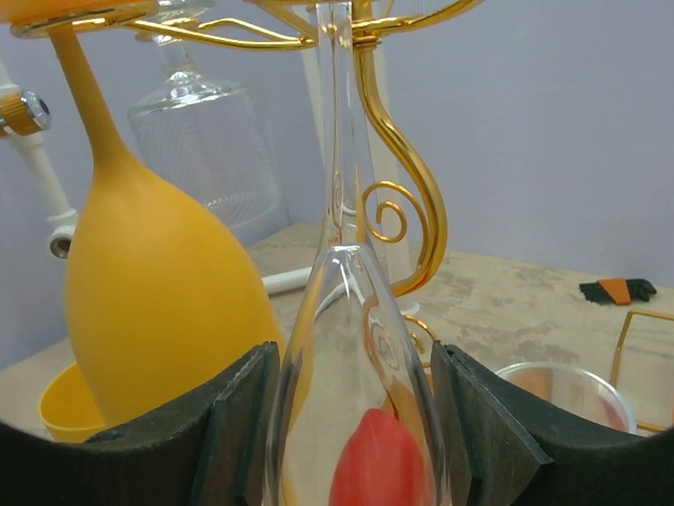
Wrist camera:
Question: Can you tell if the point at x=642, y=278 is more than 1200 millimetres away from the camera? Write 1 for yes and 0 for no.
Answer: 0

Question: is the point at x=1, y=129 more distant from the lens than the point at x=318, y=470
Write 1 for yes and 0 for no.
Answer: 1

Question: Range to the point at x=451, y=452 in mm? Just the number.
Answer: 102

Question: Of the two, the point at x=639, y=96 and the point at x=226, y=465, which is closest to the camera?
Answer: point at x=226, y=465

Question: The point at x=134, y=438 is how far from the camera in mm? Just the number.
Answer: 70

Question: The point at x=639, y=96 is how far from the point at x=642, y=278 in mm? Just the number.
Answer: 216

